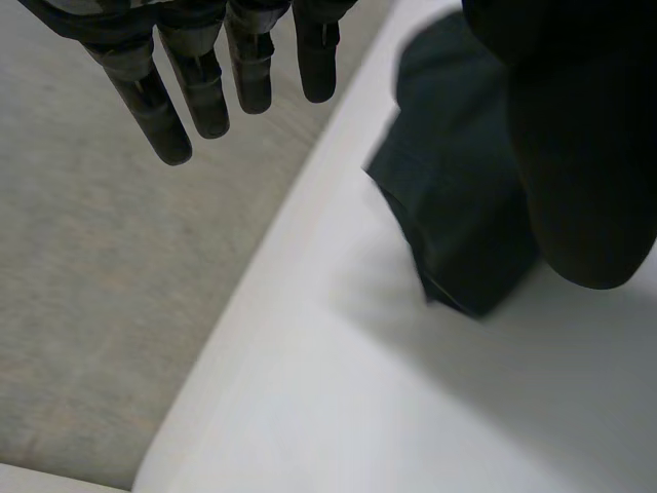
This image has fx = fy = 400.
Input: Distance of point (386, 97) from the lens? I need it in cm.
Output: 50.5 centimetres or so.
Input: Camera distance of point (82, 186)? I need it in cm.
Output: Point (82, 186) sits about 50.1 centimetres away.
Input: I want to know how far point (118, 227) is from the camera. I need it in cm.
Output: Estimated at 52.3 centimetres.
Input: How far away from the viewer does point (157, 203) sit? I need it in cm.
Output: Close to 53.8 centimetres.
